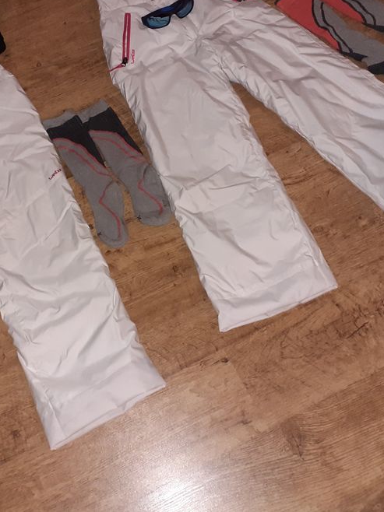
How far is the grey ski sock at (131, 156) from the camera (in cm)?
126.9
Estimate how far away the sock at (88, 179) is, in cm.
126.2
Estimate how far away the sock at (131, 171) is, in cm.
126.9
